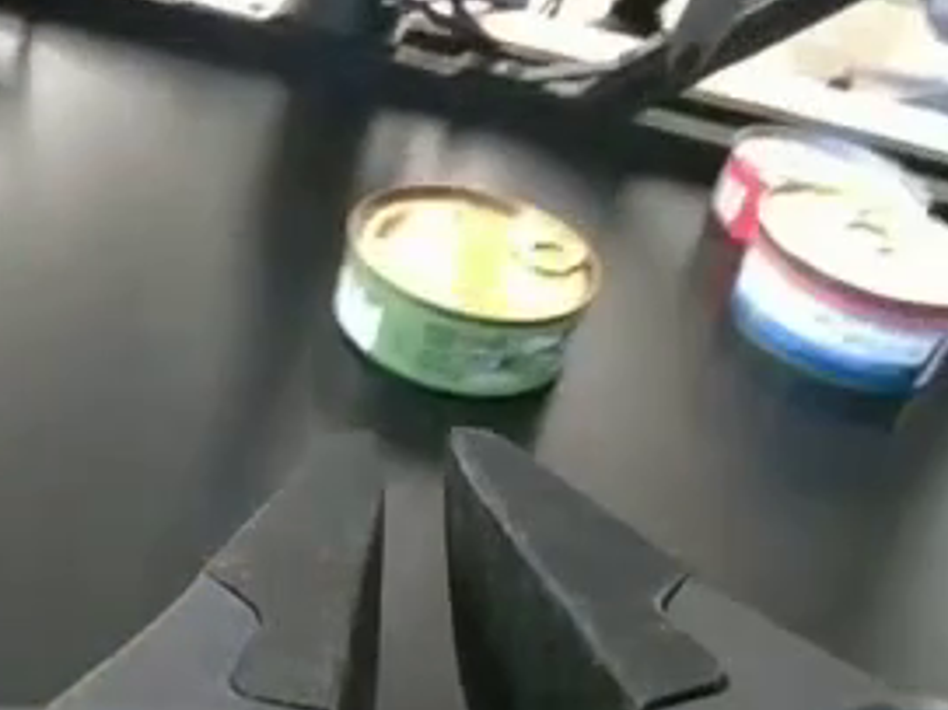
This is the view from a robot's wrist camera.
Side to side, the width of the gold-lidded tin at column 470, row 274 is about three inches.
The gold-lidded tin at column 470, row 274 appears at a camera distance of fifteen inches.
